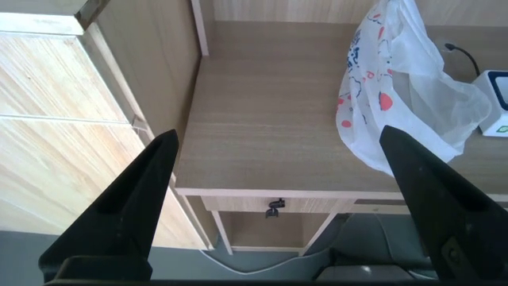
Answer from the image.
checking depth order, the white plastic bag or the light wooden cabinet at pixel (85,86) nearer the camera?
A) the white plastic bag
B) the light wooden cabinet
B)
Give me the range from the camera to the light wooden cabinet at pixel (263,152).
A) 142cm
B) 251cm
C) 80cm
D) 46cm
D)
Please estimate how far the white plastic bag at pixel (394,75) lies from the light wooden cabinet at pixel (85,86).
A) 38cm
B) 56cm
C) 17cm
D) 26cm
B)
